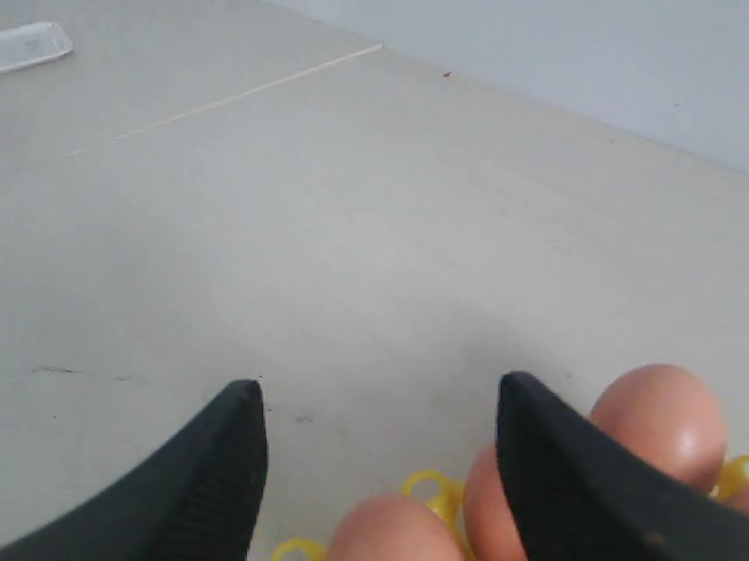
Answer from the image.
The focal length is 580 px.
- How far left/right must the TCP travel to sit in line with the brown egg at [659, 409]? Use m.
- Best guess: 0.092m to the right.
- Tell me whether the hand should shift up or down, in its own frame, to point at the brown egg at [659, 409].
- Move the gripper down.
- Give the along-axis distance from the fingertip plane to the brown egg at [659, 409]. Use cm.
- 5.7cm ahead.
